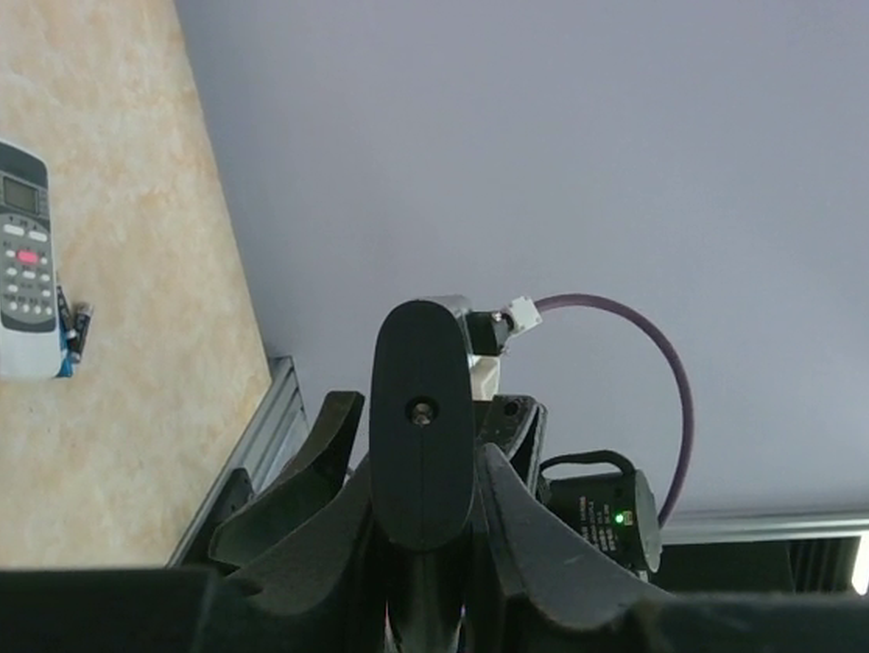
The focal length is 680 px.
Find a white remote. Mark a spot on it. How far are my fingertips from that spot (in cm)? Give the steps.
Where the fingertips would meet: pixel (436, 458), depth ≈ 14.9 cm
White remote: pixel (0, 169), depth ≈ 36.1 cm
Ahead = object depth − fingertip depth = 36.1 − 14.9 = 21.2 cm
Right of the fingertips ≈ -23.6 cm
Down from the fingertips ≈ -12.9 cm
Distance = √(ahead² + right² + down²) = √(21.2² + (-23.6)² + (-12.9)²) = 34.2 cm
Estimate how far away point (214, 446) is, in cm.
63.3
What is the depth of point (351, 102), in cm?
69.5
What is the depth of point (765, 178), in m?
0.703
